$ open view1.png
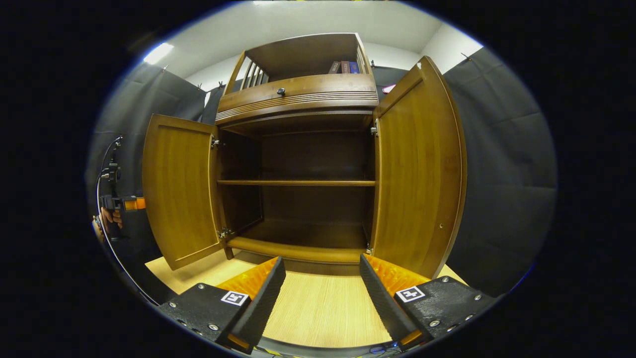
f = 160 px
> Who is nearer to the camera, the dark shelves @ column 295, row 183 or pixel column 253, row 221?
dark shelves @ column 295, row 183
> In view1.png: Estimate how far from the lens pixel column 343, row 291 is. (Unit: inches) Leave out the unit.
15.2
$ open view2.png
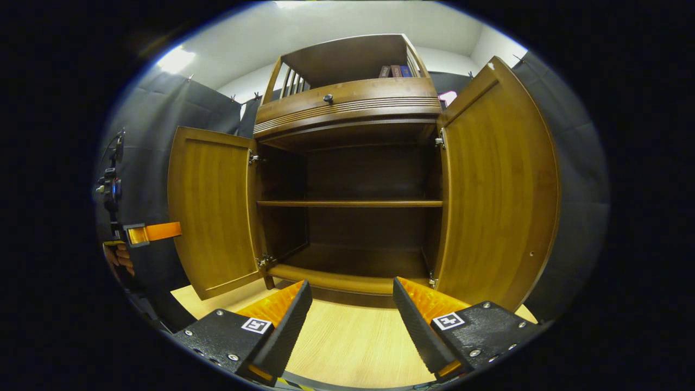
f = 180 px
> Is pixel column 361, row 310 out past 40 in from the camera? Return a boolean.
False
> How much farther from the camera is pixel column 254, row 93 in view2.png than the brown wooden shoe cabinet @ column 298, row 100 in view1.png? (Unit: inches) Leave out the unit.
23.2
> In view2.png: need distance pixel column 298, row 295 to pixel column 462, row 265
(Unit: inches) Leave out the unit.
10.7
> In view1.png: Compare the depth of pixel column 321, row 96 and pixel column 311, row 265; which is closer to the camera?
pixel column 321, row 96
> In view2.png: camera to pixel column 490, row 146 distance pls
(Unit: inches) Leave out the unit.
6.1
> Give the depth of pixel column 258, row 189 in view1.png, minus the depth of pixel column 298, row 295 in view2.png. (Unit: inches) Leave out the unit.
27.7
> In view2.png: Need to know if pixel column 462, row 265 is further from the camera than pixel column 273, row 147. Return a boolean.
False
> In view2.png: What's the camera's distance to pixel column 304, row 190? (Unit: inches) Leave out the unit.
31.3
